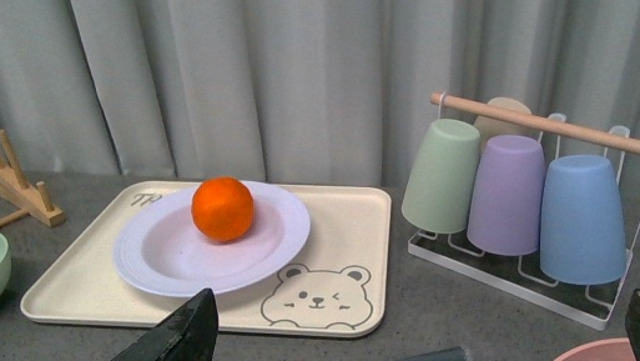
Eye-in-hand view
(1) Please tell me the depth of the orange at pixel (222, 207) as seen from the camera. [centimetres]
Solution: I'd say 58.0 cm.
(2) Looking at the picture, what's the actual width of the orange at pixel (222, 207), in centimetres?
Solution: About 7.1 cm, judging by the image.
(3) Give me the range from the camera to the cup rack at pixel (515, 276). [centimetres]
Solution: The depth is 54.9 cm.
